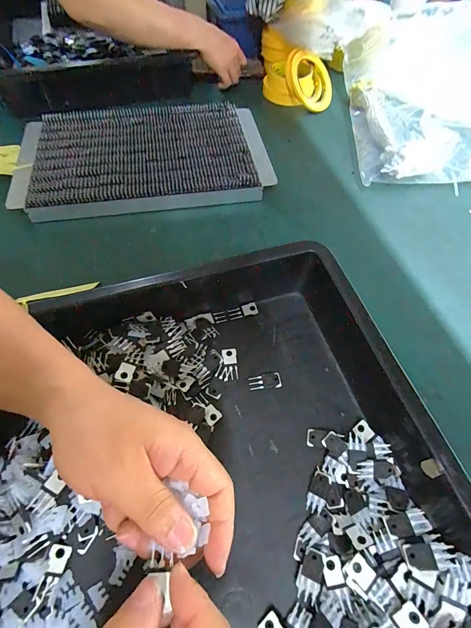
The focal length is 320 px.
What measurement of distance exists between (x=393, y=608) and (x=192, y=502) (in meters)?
0.164

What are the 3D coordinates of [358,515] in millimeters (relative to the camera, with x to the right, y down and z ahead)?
(102, 166, 260)

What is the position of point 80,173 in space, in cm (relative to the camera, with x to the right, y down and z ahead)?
(-22.5, -20.3, 45.7)

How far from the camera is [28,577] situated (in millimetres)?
238

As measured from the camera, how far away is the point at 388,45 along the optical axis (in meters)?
0.680

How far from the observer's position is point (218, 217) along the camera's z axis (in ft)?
1.632

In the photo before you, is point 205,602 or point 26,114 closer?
point 205,602

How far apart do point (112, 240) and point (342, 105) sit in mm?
555

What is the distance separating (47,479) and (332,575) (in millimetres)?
236

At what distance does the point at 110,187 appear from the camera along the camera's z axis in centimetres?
44.1

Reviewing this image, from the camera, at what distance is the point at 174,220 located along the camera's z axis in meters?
0.489

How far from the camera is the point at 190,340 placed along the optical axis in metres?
0.331

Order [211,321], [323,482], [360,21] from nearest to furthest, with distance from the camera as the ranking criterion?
[323,482], [211,321], [360,21]

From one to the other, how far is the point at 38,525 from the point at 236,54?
2.610 ft

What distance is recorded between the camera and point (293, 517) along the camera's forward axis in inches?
10.76

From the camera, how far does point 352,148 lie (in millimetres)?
572

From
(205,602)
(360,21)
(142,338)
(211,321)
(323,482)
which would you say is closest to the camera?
(205,602)

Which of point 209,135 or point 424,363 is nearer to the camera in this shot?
point 424,363

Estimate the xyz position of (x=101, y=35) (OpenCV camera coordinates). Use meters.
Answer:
(-0.258, -0.538, 0.609)

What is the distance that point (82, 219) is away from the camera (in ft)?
1.500

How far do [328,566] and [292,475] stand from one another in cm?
6.9

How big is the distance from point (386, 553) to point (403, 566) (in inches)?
0.52

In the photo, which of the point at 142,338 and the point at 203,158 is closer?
the point at 142,338
